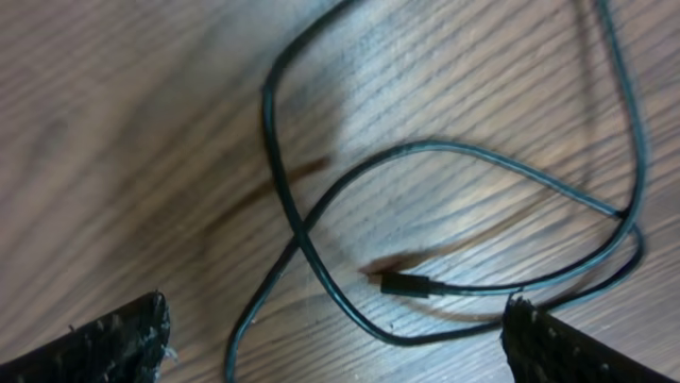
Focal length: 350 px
What is the Euclidean distance between the spot at [65, 120] and the spot at [317, 298]?
(A) 134 mm
(B) 51 mm
(C) 83 mm
Answer:
(A) 134 mm
What depth does the camera see the spot at [317, 298] at?
(A) 172 mm
(B) 88 mm
Answer:
(A) 172 mm
What is the true 3D distance from the spot at [408, 144] to the spot at [224, 231]?
(A) 93 mm
(B) 180 mm
(C) 349 mm
Answer:
(A) 93 mm
Depth reading at the spot at [503, 260]?
(A) 177 mm
(B) 100 mm
(C) 57 mm
Answer:
(A) 177 mm
Measure the straight-line distance from the spot at [265, 336] to the spot at [572, 117].
(A) 183 mm
(B) 88 mm
(C) 790 mm
(D) 380 mm
Answer:
(A) 183 mm
Where along the depth axis is the spot at [408, 144], counting from the camera?
(A) 469 mm
(B) 270 mm
(C) 156 mm
(D) 90 mm
Answer:
(C) 156 mm
